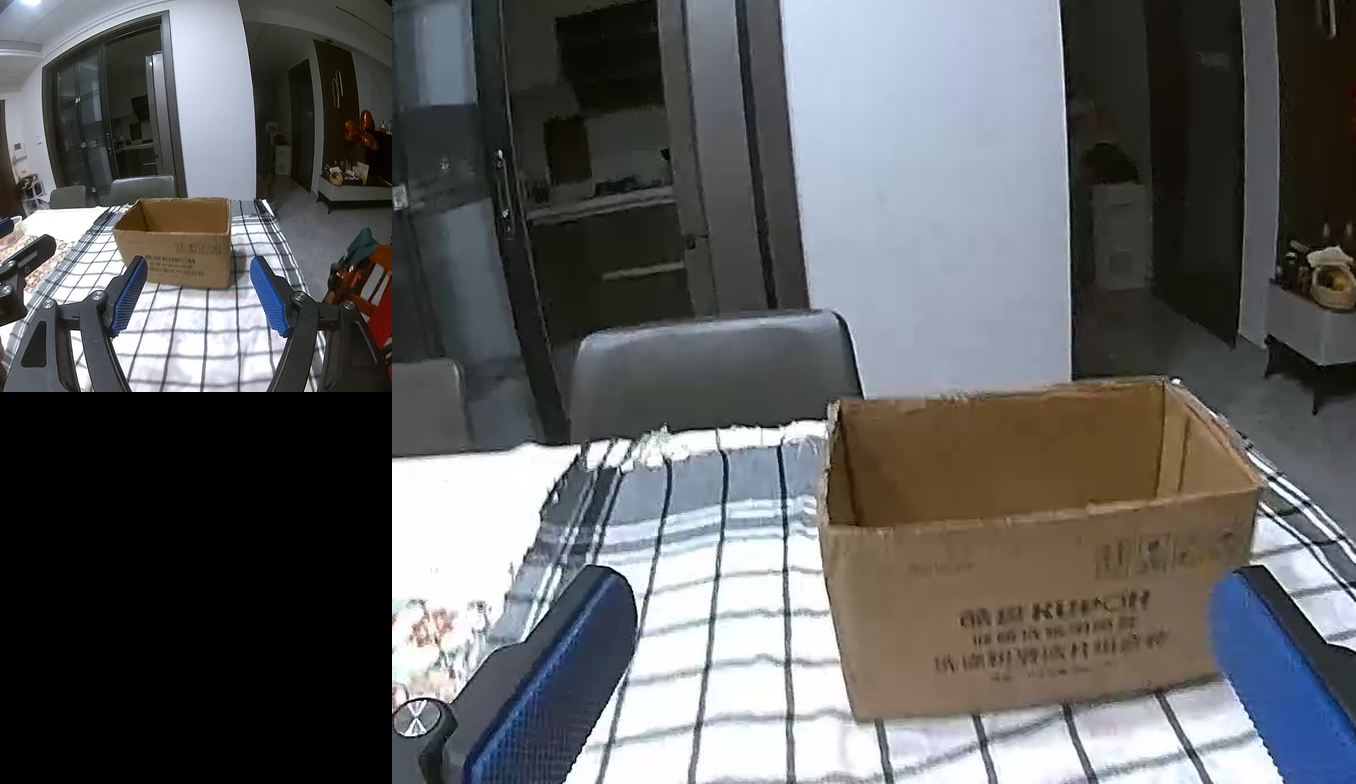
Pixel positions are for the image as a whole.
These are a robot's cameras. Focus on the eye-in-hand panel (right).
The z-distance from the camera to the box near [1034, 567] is 333 mm.
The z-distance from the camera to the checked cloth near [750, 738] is 387 mm.
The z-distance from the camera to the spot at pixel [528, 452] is 788 mm.
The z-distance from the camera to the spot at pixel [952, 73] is 1340 mm.
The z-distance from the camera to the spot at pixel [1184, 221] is 3050 mm.
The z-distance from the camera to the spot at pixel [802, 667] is 441 mm.
